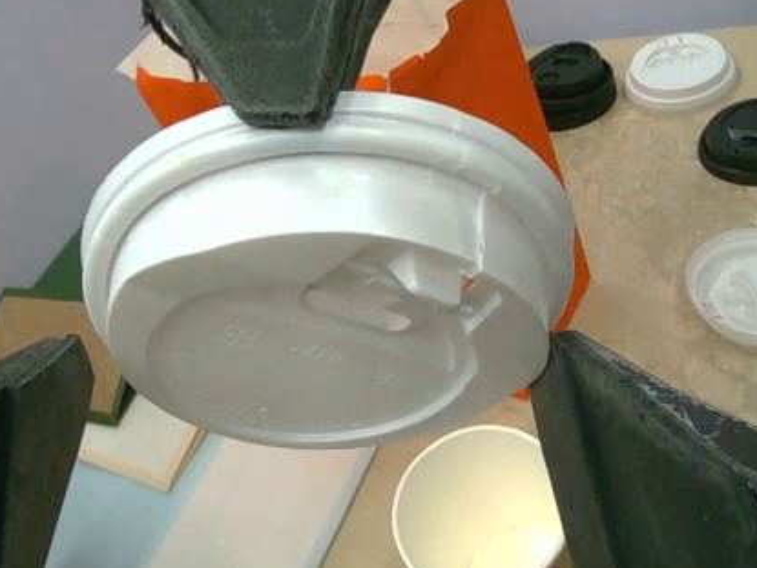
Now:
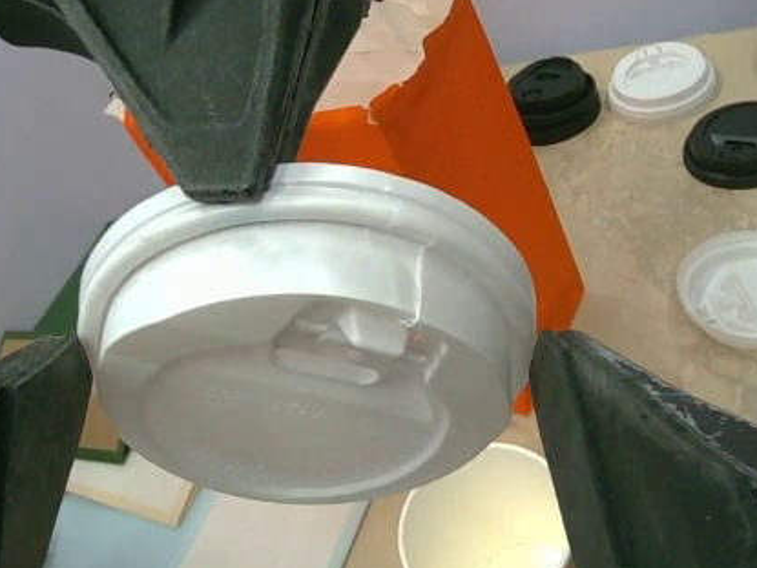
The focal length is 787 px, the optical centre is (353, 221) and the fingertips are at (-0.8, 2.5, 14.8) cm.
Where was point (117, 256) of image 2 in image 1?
[148, 177]
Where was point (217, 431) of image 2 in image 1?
[229, 372]
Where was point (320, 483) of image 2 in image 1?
[330, 428]
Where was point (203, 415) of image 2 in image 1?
[217, 354]
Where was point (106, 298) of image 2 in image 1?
[127, 223]
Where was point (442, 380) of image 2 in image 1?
[484, 331]
